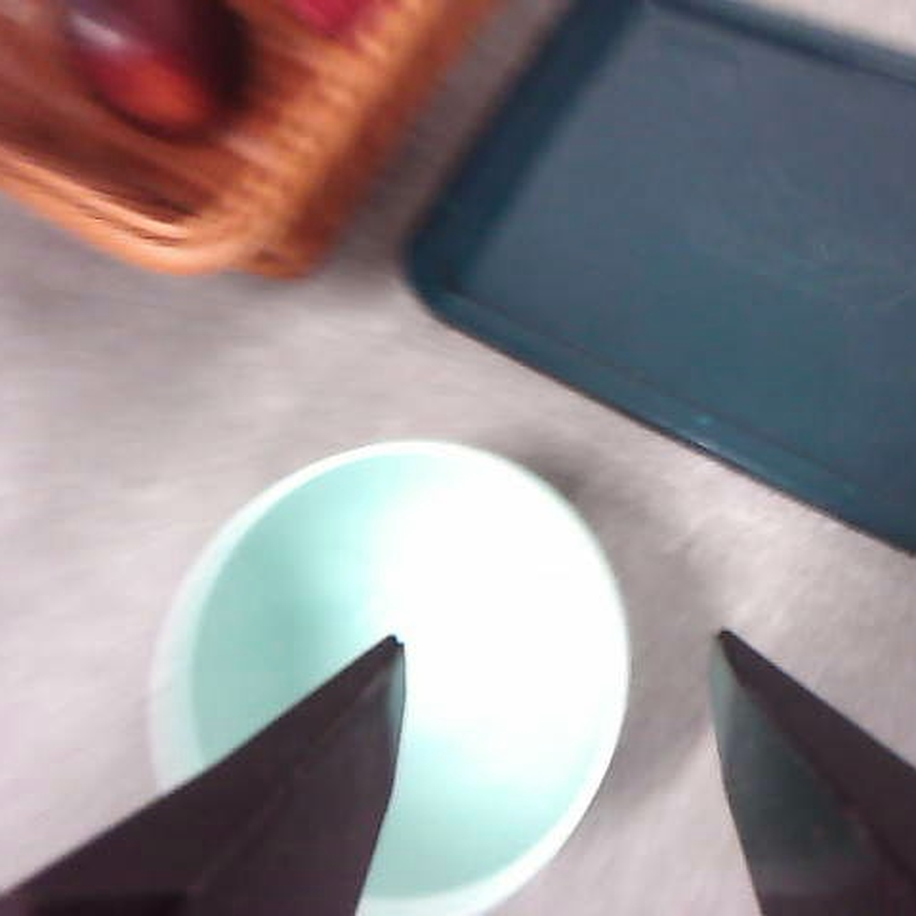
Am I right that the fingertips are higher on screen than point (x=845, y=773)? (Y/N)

Y

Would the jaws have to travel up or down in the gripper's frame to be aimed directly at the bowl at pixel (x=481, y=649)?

down

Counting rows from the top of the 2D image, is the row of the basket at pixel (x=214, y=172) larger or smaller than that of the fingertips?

smaller

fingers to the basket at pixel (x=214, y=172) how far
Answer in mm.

287

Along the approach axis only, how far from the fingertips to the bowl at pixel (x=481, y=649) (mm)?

121

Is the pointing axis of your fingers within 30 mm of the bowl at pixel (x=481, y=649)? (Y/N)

N

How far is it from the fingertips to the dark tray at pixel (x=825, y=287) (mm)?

196

